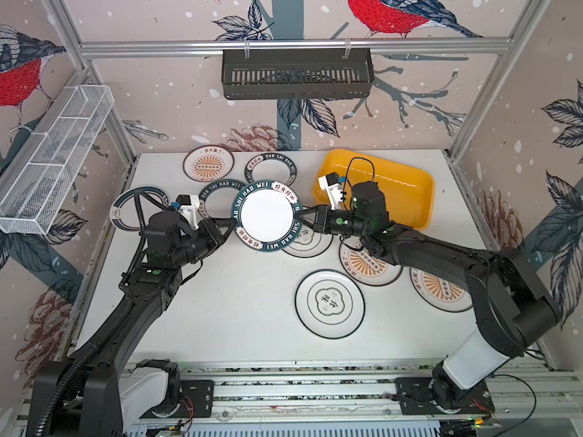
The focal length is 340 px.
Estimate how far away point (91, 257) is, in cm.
102.4
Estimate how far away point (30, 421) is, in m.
0.399
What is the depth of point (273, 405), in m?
0.740
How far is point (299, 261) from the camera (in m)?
0.959
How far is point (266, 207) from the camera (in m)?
0.851
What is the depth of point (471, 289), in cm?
48.4
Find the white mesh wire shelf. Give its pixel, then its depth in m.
(32, 204), 0.706 m
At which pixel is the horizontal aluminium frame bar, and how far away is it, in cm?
(84, 44), 93.5 cm
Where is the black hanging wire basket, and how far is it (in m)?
(248, 76), 0.946 m
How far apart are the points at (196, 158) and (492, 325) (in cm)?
98.5
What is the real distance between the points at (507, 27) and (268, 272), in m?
0.928
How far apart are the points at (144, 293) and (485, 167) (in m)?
1.074
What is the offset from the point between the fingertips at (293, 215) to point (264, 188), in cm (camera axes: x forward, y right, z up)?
0.7, -7.4, 6.8
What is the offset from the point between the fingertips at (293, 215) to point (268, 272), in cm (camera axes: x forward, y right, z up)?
8.1, -6.6, -16.3
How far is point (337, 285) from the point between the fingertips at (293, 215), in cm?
23.6
